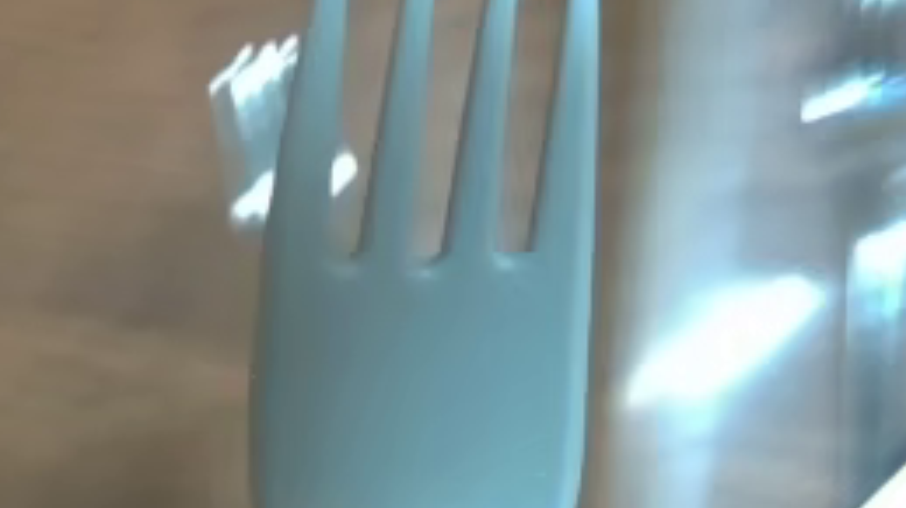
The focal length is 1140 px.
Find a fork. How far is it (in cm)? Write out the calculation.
Pixel: (421, 355)
Opposite edges: (255, 422), (583, 434)
Size in the image = sqrt((583 - 255)^2 + (434 - 422)^2) = 328 px
Real size ≈ 2.7 cm
Depth = focal length * real size / size in the image = 1140 * 2.7 / 328 = 9.4 cm
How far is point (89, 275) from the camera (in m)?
0.302
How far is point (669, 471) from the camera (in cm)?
31.0
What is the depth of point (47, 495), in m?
0.298
